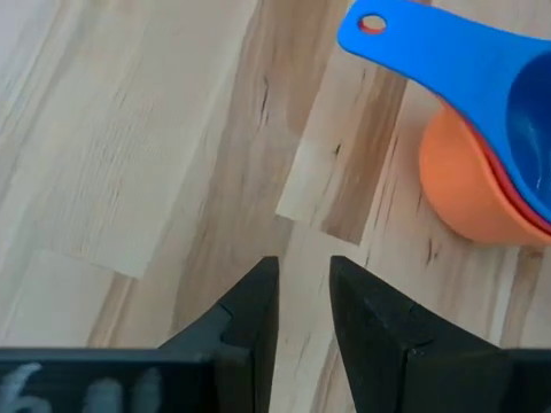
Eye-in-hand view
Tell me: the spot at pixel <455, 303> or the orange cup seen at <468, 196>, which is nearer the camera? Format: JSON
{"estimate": "orange cup seen at <468, 196>"}
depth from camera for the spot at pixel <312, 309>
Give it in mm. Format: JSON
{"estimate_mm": 170}
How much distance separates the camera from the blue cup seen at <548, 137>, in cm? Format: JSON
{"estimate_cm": 18.4}
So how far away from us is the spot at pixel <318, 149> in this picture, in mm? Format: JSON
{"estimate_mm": 182}
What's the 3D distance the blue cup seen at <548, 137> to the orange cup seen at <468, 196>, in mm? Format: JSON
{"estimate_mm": 69}
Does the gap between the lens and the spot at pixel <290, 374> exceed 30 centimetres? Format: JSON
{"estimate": false}
